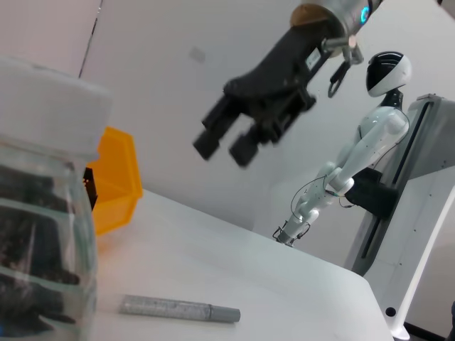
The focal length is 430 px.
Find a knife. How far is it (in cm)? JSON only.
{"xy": [178, 309], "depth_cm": 37.7}
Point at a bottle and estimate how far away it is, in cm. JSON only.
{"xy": [43, 214], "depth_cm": 11.2}
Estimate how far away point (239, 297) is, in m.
0.46
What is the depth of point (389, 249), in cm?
191.3
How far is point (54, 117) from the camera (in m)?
0.10
